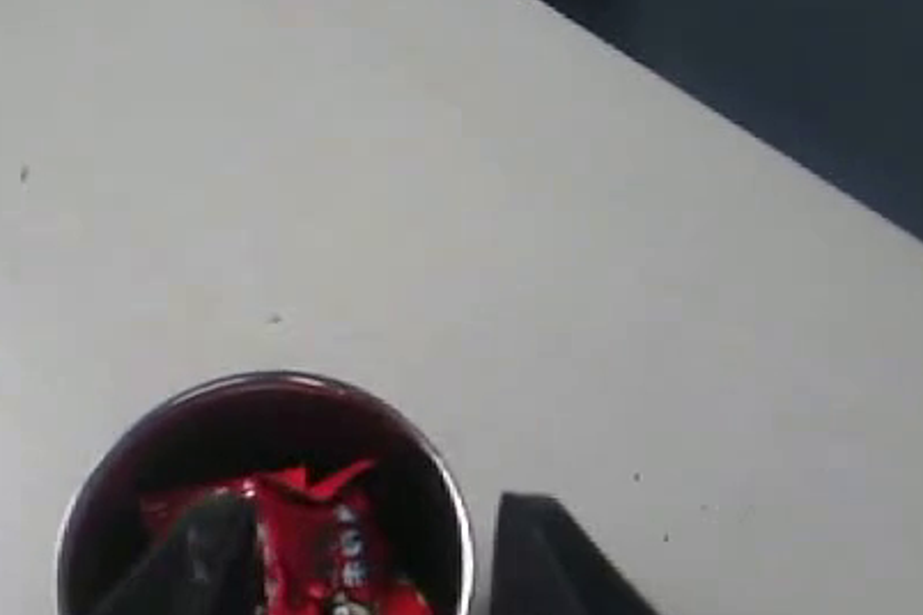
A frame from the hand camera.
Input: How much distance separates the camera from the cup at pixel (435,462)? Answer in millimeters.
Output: 186 millimetres
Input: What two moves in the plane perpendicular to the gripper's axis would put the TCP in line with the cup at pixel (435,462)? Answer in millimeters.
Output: Right 10 millimetres and down 22 millimetres
